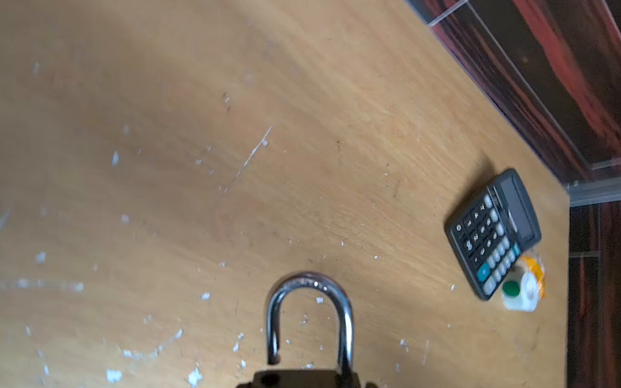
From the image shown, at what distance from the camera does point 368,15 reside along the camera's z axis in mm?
386

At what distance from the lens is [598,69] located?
46.9cm

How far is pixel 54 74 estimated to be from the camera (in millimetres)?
198

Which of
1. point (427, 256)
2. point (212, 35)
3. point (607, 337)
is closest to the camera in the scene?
point (212, 35)

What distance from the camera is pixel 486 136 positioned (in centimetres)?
49.6

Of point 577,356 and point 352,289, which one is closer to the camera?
point 352,289

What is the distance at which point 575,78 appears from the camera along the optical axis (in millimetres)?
489

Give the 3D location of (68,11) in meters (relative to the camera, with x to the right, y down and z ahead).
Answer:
(-0.159, -0.110, 0.210)

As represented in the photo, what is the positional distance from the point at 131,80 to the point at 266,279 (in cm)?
17.0

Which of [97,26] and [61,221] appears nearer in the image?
[61,221]

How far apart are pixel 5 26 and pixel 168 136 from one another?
10.2 cm

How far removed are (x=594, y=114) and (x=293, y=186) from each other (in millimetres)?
558

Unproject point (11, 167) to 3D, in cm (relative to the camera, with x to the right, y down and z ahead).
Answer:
(-17.3, -1.3, 17.5)

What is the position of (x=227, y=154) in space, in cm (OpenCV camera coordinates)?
(-6.7, -2.8, 25.1)

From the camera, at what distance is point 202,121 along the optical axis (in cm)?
24.6

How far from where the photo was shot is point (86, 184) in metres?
0.193

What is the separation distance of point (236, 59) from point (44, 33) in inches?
5.06

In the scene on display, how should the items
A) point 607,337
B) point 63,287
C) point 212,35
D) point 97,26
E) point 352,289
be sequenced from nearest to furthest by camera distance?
point 63,287
point 97,26
point 212,35
point 352,289
point 607,337

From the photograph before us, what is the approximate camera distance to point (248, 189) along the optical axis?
0.837ft

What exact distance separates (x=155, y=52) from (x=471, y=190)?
1.370ft

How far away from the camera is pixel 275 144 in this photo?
0.915 feet

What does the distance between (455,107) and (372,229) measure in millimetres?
247
